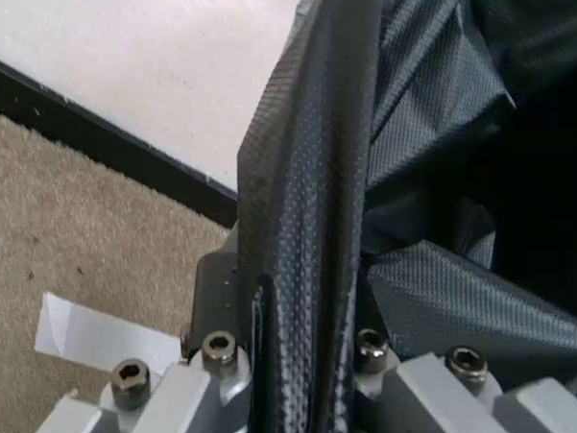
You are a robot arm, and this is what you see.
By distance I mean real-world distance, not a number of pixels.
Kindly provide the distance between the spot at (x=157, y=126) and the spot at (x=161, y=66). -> 0.073 m.
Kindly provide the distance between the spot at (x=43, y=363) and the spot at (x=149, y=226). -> 0.198 m.
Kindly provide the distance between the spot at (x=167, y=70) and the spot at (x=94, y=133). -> 0.121 m.
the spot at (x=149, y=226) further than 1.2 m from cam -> No.
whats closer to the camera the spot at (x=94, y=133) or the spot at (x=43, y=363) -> The spot at (x=43, y=363).
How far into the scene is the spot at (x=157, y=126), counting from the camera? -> 0.574 m.
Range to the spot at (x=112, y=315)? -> 0.527 m.
